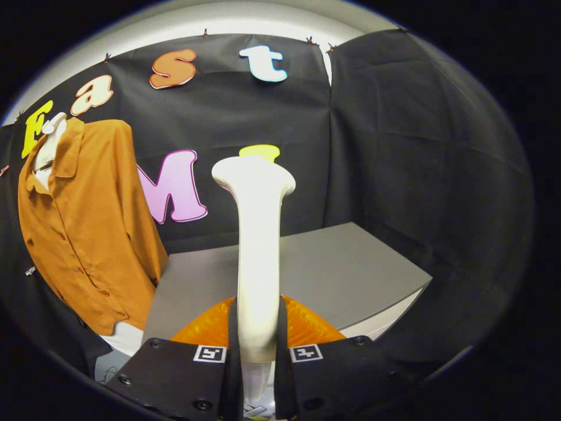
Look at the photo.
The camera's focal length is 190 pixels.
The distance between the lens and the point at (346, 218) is 88 cm.
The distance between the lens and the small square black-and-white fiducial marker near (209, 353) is 5 cm.
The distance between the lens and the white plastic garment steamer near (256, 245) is 12 cm.
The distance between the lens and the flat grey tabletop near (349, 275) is 32 cm.
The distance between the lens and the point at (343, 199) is 85 cm.
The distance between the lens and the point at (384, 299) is 25 cm.
